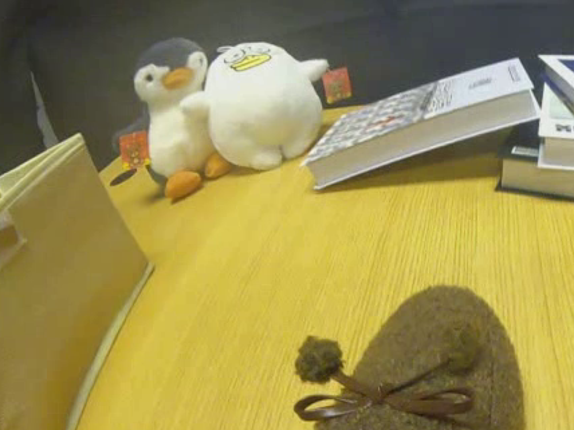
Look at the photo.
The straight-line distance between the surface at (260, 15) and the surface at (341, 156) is 54.3cm.
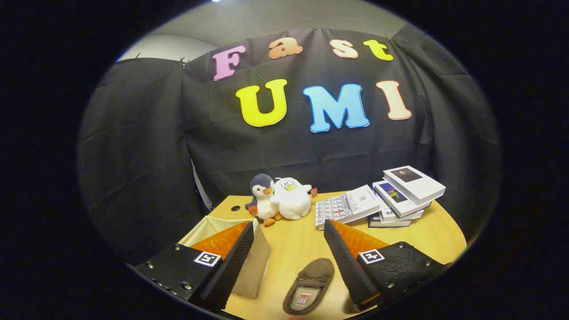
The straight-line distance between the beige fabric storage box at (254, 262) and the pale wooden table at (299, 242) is 20.1cm.
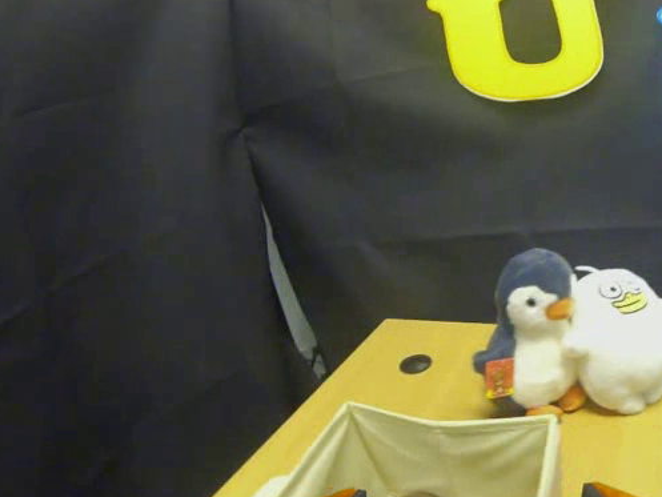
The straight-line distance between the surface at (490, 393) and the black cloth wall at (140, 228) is 72.0cm.
